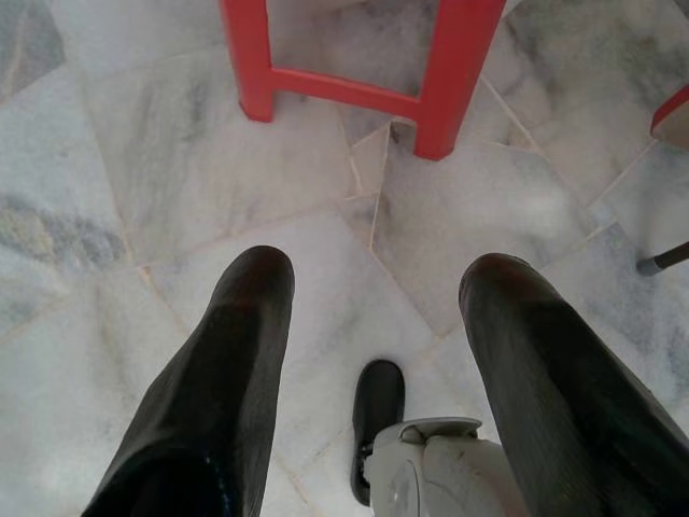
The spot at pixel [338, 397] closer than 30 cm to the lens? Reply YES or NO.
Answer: NO
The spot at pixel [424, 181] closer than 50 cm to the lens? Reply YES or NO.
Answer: NO
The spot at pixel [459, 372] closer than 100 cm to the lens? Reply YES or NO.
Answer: YES
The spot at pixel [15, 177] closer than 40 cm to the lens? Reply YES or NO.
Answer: NO
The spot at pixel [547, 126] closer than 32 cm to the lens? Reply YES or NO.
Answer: NO
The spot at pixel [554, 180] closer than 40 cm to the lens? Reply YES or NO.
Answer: NO
